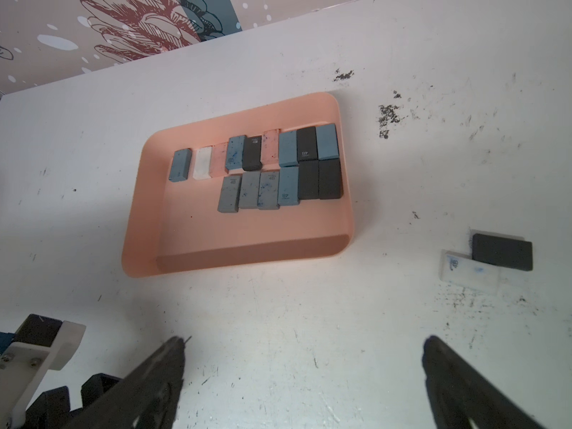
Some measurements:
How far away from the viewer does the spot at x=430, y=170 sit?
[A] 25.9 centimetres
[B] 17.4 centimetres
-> [A] 25.9 centimetres
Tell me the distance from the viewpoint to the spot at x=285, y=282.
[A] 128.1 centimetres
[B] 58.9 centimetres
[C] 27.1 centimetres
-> [C] 27.1 centimetres
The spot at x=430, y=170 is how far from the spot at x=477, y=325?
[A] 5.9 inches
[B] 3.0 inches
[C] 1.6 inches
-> [A] 5.9 inches
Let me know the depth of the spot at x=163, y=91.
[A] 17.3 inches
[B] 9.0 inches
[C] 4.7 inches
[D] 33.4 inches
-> [A] 17.3 inches
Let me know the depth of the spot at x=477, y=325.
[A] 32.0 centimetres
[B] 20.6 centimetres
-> [B] 20.6 centimetres
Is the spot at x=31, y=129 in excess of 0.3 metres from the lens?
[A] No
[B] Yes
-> [B] Yes
